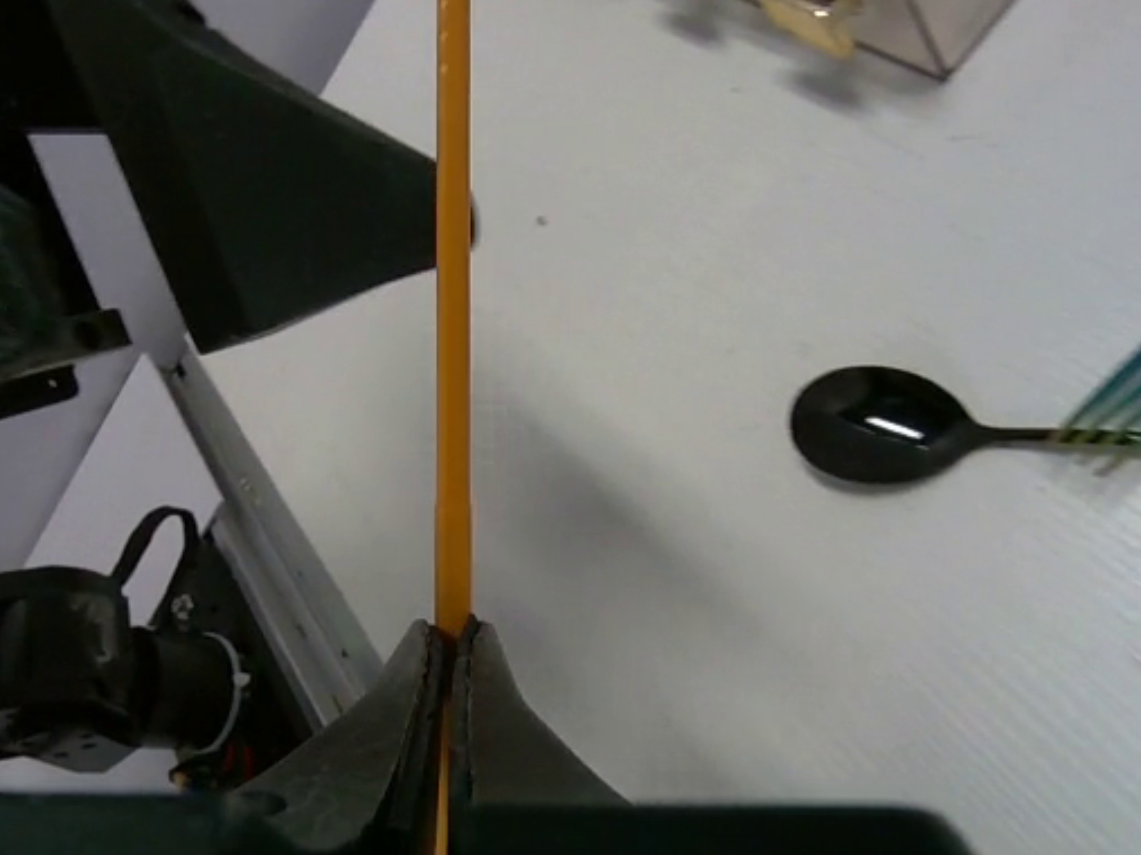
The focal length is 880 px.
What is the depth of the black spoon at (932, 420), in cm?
27.7
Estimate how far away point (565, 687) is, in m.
0.356
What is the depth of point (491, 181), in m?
0.447
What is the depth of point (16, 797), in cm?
3.4
